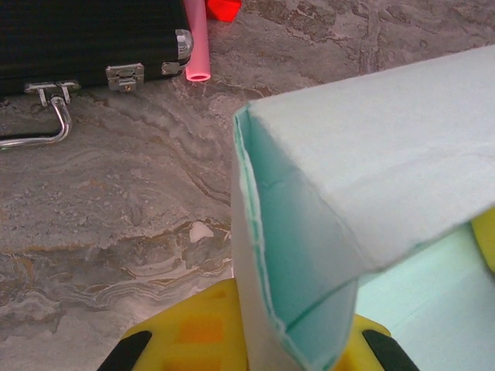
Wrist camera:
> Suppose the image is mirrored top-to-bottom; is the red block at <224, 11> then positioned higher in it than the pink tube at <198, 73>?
no
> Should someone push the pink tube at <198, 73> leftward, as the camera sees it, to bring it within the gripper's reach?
no
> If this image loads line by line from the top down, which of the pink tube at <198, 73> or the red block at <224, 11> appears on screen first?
the red block
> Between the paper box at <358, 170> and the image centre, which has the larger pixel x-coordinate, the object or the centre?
the object
